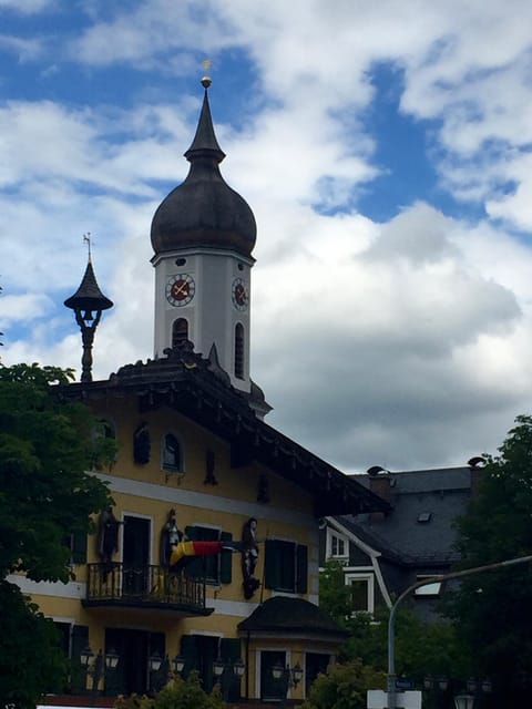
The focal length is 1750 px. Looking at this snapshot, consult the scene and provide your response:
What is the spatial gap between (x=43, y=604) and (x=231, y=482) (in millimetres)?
7872

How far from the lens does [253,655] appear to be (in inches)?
1778

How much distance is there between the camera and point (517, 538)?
4866 centimetres

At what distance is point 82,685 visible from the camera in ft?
131

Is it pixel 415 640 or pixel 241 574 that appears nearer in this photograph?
pixel 241 574

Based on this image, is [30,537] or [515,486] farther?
[515,486]

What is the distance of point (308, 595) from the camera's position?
48.3 meters

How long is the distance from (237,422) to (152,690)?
7041 mm

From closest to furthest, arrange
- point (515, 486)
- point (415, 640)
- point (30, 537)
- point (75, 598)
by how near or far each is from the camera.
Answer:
point (30, 537) → point (75, 598) → point (515, 486) → point (415, 640)

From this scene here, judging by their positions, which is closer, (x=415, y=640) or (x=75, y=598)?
(x=75, y=598)

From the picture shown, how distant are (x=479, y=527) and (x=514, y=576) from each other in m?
2.06

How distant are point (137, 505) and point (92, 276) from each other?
12844mm

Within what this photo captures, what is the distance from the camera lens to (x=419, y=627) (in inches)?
2399

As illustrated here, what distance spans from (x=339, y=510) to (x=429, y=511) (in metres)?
29.7

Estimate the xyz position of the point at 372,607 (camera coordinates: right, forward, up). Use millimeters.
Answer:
(4310, 70625, -10205)

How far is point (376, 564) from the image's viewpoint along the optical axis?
7156 cm

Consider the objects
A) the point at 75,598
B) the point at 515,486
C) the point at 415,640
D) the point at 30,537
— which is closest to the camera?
the point at 30,537

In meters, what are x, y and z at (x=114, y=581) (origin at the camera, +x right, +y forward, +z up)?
(-3.53, 40.94, -5.29)

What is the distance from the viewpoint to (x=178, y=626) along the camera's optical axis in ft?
142

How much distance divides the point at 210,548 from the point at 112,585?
8.17ft

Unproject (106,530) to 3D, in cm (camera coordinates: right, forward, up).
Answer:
(-374, 4125, -413)

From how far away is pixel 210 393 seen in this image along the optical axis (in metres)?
42.9

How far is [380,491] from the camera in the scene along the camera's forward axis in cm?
7819
